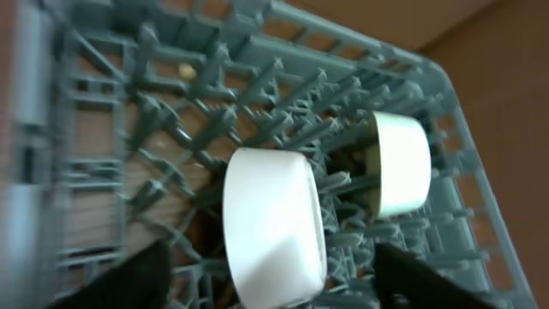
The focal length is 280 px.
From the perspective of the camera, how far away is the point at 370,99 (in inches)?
15.71

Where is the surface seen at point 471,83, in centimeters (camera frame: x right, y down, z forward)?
(41.6, -14.6, 57.6)

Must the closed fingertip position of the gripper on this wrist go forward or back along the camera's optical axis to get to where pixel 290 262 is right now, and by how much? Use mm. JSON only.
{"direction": "forward", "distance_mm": 67}

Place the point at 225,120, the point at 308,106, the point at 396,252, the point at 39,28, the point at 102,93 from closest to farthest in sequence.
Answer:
1. the point at 396,252
2. the point at 39,28
3. the point at 225,120
4. the point at 102,93
5. the point at 308,106

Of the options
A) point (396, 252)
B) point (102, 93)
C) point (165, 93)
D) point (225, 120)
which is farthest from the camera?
point (165, 93)

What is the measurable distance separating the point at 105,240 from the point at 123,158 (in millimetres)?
65

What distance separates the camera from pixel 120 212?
21.3 centimetres

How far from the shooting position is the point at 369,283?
0.277 meters

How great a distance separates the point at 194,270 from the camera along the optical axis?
22.5 cm

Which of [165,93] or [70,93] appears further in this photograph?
[165,93]

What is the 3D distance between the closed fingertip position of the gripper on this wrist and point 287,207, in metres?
0.068

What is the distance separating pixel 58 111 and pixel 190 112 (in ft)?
0.347

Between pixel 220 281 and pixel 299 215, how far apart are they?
0.123 m

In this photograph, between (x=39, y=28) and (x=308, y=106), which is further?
(x=308, y=106)

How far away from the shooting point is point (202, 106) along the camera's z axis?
11.02 inches

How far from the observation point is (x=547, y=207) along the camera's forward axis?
47.6 centimetres

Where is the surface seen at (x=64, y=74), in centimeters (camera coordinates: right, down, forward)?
(-16.0, -6.1, 21.2)

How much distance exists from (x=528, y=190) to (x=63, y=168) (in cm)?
68.3

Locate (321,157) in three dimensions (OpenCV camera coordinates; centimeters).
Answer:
(6.1, 0.5, 34.4)

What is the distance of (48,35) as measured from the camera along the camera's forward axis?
15.2cm

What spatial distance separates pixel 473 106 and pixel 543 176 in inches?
6.84

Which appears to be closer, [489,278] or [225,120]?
[225,120]

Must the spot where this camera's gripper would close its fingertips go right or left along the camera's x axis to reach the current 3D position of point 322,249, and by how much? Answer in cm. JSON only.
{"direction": "right", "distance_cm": 3.1}

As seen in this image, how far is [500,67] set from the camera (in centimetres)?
53.6

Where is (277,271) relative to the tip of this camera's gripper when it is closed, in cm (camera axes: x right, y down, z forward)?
(0.3, 3.4, 6.7)

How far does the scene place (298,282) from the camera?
16.9 cm

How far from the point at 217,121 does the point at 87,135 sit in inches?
4.30
